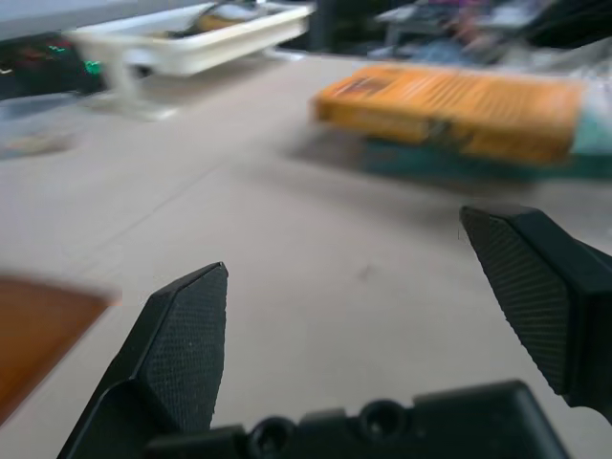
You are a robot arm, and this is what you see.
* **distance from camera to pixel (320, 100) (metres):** 0.37
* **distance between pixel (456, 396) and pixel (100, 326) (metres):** 0.22
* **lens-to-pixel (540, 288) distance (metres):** 0.07
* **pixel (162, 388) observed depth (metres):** 0.07
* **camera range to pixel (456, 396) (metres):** 0.05
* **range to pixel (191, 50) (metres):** 0.51
